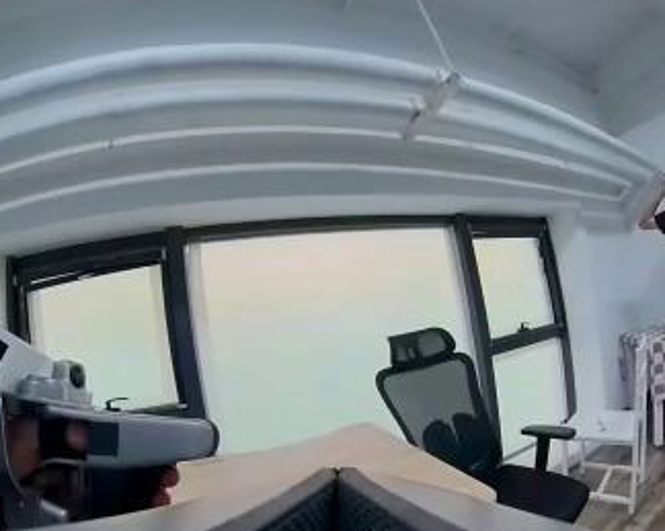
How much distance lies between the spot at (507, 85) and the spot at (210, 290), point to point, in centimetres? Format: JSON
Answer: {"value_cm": 243.3}
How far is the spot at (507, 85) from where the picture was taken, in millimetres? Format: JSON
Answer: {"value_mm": 2012}
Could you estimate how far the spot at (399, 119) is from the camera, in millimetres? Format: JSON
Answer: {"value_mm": 1323}
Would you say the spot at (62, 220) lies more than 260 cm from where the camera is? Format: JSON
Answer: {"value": false}
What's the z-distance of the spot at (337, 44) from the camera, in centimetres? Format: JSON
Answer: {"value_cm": 152.3}
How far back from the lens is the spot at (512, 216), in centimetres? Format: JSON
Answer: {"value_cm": 214.8}
